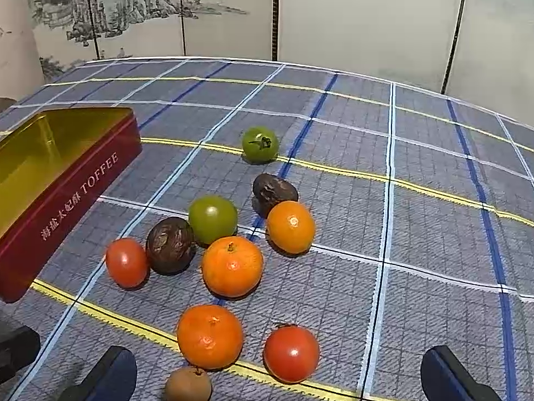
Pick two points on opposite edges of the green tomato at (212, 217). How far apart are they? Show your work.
Real size: about 3.6 cm
Edges: (191, 226), (236, 208)
Apparent size = sqrt((236 - 191)^2 + (226 - 208)^2) = 48 px
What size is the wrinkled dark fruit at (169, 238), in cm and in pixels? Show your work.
Real size: about 4.0 cm
Edges: (165, 218), (176, 273)
Apparent size = sqrt((176 - 165)^2 + (273 - 218)^2) = 56 px
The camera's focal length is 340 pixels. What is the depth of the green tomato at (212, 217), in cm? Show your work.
Distance from the camera = focal length * real size / apparent size = 340 * 3.6 / 48 = 25.5 cm
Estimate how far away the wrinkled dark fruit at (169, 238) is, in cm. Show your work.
Distance from the camera = focal length * real size / apparent size = 340 * 4.0 / 56 = 24.3 cm
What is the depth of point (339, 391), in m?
0.184
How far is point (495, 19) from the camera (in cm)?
58.0
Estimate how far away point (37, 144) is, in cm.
36.2
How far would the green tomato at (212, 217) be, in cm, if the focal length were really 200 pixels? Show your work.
Distance from the camera = focal length * real size / apparent size = 200 * 3.6 / 48 = 15.0 cm
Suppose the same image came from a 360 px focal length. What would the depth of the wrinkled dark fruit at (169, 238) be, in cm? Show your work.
Distance from the camera = focal length * real size / apparent size = 360 * 4.0 / 56 = 25.7 cm
